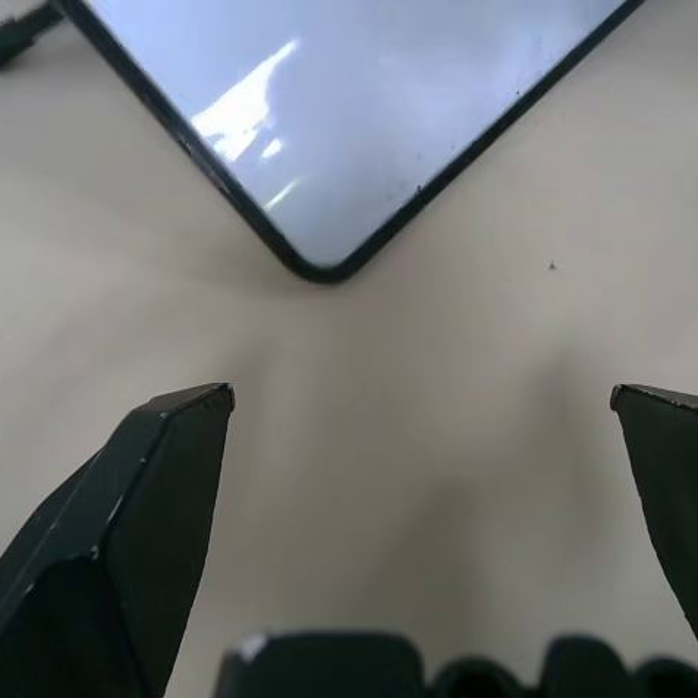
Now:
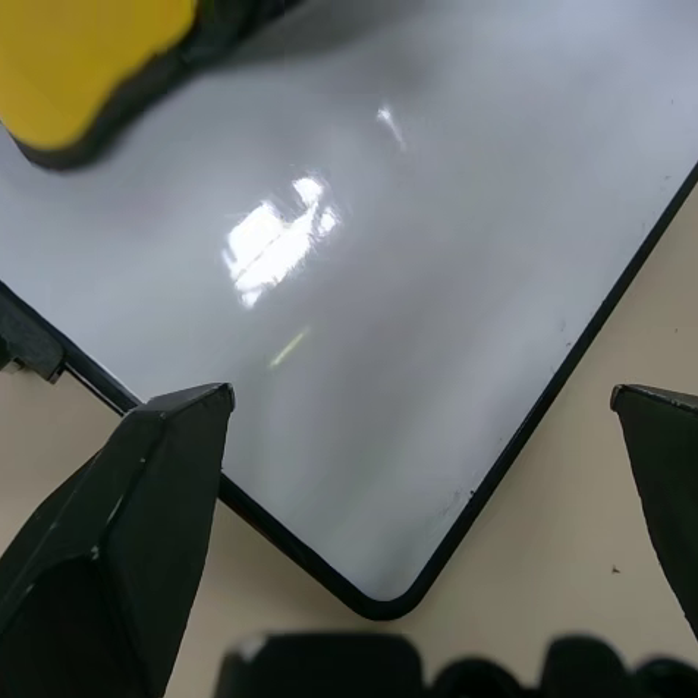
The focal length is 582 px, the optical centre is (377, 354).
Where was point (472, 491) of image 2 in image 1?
[420, 187]
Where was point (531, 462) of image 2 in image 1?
[484, 179]
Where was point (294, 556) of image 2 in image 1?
[235, 211]
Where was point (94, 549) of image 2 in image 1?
on the gripper
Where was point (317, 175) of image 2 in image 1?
out of view
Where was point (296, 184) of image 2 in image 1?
out of view
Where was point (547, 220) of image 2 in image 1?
out of view
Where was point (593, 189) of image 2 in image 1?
out of view
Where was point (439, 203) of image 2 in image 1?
out of view
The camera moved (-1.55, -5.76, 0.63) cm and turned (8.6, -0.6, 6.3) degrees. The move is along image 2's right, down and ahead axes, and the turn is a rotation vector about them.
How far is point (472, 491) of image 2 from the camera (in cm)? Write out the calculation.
Match in image 1: (420, 187)
Lens distortion: small
Corrected for the turn = (420, 187) rotated by (-8.6, 0.6, -6.3) degrees = (411, 274)
Disparity in y = 274 − 491 = -217 px
Pixels from centre = 274 − 354 = -80 px
Depth = (focal length × move down − pixels from centre × move ahead) / disparity = (582 × (-5.76) − (-80) × 0.63) / (-217) = (-3352.32 − (-50.4)) / (-217) = -3301.92 / (-217) = 15.2 cm
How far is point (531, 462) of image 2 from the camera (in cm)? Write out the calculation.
Match in image 1: (484, 179)
Lens distortion: small
Corrected for the turn = (484, 179) rotated by (-8.6, 0.6, -6.3) degrees = (472, 260)
Disparity in y = 260 − 462 = -202 px
Pixels from centre = 260 − 354 = -94 px
Depth = (focal length × move down − pixels from centre × move ahead) / disparity = (582 × (-5.76) − (-94) × 0.63) / (-202) = (-3352.32 − (-59.22)) / (-202) = -3293.1 / (-202) = 16.3 cm
